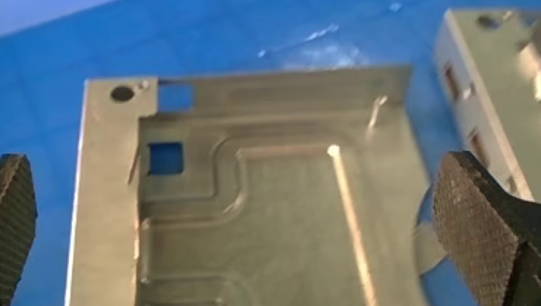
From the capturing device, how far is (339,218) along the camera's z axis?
252mm

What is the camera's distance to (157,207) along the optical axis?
248 mm

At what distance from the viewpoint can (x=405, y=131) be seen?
0.280 m

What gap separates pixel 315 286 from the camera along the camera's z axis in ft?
0.768

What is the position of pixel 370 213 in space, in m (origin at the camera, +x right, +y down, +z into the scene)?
(0.037, 0.023, 0.255)

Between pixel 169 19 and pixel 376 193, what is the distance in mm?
152

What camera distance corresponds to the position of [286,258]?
24.0 centimetres

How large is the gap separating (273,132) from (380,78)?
0.050 m

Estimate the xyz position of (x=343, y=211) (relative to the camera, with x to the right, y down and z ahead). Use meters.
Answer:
(0.027, 0.023, 0.254)

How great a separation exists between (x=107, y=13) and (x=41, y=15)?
36 mm

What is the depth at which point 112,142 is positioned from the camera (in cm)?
24.0

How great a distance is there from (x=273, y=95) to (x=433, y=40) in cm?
10.3

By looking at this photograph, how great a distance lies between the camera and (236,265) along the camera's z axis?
237 mm

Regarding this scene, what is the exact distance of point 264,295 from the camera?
23.1cm

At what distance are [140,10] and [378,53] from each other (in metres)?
0.130

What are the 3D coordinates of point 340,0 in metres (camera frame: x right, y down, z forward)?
(0.037, -0.082, 0.350)

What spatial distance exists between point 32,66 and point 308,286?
0.600 ft

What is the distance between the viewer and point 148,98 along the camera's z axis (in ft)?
0.833
